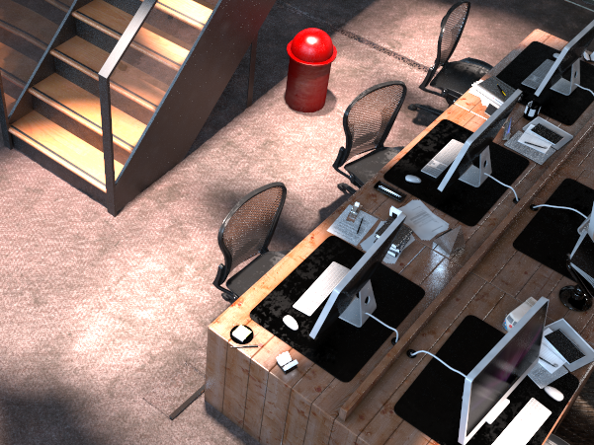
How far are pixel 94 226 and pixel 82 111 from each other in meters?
0.90

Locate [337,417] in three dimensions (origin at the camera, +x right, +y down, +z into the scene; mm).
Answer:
(203, 1001, 4595)

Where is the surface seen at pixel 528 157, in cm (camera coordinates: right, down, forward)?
(159, -45, 617)

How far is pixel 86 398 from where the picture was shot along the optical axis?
17.5ft

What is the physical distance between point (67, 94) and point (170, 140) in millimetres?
895

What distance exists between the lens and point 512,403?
4771 mm

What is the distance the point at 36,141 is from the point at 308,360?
3.01 m

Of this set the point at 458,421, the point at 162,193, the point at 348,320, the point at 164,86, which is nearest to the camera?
the point at 458,421

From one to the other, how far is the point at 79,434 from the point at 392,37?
4.91 meters

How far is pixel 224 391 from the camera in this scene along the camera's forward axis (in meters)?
5.18

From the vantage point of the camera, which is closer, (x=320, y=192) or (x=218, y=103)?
(x=320, y=192)

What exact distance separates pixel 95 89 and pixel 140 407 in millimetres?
2557

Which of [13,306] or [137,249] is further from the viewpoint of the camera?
[137,249]

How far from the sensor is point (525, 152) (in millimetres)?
6201

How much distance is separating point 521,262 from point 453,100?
6.98 ft

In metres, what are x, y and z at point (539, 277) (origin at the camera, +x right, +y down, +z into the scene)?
(1.45, 0.33, 5.41)

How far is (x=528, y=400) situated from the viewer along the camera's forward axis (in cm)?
479

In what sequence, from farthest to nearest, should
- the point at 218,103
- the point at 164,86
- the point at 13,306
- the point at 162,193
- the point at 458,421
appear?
the point at 218,103 → the point at 162,193 → the point at 164,86 → the point at 13,306 → the point at 458,421

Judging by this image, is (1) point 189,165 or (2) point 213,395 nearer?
(2) point 213,395

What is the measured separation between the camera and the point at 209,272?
20.0 feet

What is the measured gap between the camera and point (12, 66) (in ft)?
20.9

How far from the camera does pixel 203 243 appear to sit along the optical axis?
248 inches

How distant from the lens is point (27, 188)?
6.48 metres
